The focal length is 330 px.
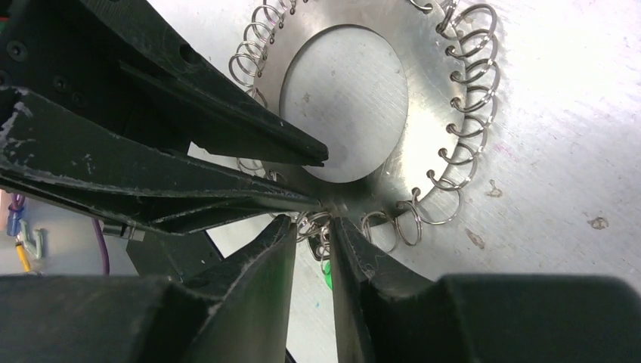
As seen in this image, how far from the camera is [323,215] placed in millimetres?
201

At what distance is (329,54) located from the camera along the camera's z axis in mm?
188

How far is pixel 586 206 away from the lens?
0.408 feet

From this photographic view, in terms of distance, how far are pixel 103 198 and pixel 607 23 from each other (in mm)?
196

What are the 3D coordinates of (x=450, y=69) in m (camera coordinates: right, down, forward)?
(0.060, -0.051, 0.149)

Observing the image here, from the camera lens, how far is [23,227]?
695 millimetres

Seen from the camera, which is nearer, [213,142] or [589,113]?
[589,113]

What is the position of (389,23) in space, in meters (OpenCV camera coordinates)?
(0.036, -0.079, 0.164)

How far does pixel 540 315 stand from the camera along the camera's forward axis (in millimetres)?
32

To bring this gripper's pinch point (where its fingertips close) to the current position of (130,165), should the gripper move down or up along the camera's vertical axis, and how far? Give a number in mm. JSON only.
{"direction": "up", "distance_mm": 23}

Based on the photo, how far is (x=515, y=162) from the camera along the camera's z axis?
0.451ft

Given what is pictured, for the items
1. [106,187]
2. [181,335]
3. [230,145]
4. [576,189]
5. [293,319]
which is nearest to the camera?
[181,335]

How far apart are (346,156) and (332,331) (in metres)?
0.112

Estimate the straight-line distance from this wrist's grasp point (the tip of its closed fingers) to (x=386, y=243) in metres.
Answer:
0.052

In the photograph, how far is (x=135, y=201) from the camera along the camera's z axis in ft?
0.455

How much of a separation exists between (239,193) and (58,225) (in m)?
0.589

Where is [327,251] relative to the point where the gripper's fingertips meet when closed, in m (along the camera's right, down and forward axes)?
(0.009, 0.025, 0.054)

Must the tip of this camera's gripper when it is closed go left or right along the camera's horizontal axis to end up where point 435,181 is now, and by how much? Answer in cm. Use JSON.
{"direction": "right", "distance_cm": 5.9}

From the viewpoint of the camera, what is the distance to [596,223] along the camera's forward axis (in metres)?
0.123

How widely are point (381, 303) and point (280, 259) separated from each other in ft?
0.218

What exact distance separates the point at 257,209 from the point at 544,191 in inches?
4.98

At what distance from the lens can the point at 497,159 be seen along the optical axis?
141mm

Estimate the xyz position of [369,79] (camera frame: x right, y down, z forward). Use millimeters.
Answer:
(27, -54, 175)

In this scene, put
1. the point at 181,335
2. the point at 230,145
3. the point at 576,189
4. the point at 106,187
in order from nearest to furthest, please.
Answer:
the point at 181,335
the point at 106,187
the point at 576,189
the point at 230,145

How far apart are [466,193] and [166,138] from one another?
145 millimetres

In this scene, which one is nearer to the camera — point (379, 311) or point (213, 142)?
point (379, 311)
